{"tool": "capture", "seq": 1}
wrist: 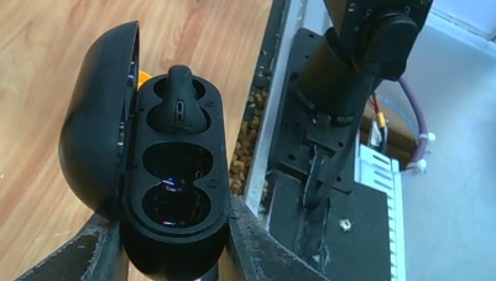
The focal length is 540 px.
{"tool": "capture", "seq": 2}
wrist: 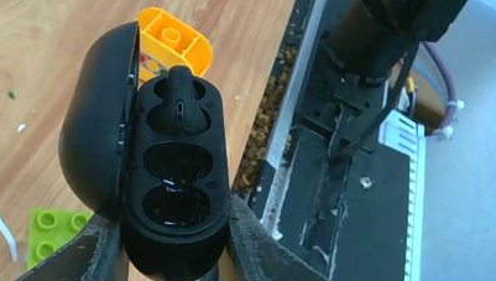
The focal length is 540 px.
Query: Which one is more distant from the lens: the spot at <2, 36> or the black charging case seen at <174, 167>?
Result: spot at <2, 36>
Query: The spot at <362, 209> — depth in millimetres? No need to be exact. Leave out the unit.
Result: 398
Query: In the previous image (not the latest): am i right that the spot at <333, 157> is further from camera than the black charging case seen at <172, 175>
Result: Yes.
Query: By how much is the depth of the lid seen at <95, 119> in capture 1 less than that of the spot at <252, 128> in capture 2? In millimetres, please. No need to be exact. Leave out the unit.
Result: 305
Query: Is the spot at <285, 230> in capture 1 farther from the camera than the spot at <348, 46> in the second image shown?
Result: No.
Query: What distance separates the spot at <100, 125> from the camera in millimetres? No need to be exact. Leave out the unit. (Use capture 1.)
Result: 107
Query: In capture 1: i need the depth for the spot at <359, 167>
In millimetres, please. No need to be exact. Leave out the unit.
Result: 461
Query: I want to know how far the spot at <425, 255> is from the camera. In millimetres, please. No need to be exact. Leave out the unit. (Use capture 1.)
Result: 428
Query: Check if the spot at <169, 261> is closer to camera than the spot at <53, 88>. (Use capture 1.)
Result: Yes.
